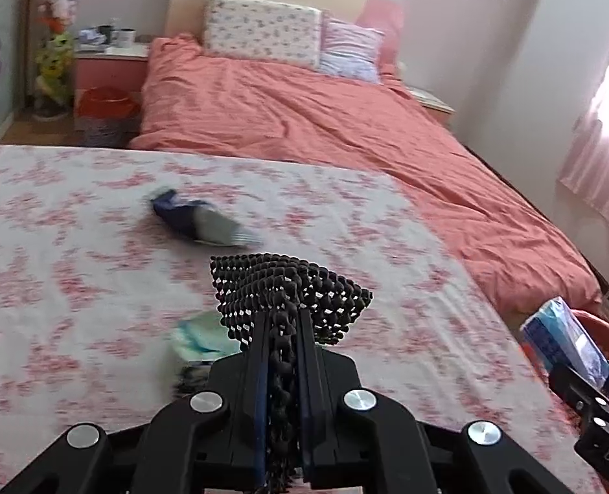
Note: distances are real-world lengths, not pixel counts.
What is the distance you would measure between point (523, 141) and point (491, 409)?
9.928 feet

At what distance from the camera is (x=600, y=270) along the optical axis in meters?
2.141

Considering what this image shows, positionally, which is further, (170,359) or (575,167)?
(575,167)

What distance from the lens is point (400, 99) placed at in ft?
7.023

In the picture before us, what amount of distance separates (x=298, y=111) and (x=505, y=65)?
2.303 m

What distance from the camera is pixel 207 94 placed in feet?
4.699

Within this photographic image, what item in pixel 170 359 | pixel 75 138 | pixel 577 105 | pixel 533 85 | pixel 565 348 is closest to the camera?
pixel 565 348

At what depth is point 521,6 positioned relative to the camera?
2.495 m

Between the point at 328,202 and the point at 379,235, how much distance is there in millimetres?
77

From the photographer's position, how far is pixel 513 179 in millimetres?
2825

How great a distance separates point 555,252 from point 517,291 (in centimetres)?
39.5

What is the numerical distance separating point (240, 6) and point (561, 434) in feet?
7.352

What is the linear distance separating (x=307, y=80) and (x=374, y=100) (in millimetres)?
366

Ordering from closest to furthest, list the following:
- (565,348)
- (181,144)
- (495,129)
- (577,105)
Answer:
(565,348) → (181,144) → (577,105) → (495,129)

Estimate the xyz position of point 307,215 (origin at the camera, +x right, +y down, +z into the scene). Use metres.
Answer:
(0.003, -0.035, 0.454)

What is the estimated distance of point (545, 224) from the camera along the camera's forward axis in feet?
4.336

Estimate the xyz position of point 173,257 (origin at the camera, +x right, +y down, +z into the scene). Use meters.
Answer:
(-0.116, 0.010, 0.341)

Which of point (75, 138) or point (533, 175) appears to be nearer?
point (75, 138)

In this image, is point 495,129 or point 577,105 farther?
point 495,129

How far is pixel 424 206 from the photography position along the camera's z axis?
45.25 inches

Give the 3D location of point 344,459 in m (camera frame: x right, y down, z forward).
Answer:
(0.008, 0.038, 0.065)

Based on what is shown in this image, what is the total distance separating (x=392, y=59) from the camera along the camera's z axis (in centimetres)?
241.3

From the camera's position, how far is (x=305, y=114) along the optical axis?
1534 mm
